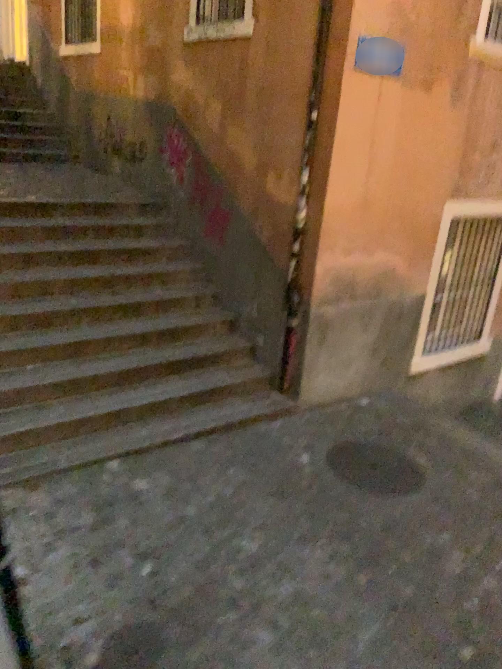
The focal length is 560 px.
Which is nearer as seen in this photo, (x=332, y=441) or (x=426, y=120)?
(x=332, y=441)

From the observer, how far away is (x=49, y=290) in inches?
192

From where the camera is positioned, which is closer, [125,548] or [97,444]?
[125,548]

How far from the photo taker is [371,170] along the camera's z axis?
452 cm

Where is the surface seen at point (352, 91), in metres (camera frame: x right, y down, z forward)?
(0.76, -1.73, 4.13)

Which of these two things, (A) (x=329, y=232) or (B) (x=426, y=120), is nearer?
(A) (x=329, y=232)

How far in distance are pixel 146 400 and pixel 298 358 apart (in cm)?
135

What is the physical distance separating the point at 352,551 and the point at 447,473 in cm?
123

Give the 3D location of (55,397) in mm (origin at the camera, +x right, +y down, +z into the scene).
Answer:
(-1422, 511, 4105)

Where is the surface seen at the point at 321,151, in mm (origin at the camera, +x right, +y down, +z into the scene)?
(533, -1307, 4188)

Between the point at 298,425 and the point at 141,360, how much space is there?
1374 mm

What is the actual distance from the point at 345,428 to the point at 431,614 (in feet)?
5.95

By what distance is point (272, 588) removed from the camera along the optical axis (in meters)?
2.89

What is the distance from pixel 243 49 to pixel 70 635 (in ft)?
14.5

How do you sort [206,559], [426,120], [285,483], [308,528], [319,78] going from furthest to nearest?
[426,120] > [319,78] > [285,483] > [308,528] > [206,559]

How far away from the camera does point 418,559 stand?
3234 millimetres

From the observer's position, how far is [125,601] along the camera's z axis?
8.93 feet

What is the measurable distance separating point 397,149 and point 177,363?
2.57m

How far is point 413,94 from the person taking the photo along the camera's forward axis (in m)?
4.61

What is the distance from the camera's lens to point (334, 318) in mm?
4855

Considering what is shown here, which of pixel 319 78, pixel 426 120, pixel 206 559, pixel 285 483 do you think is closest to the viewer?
pixel 206 559

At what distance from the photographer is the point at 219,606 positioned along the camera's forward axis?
2.74 meters

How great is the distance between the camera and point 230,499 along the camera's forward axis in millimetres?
3562
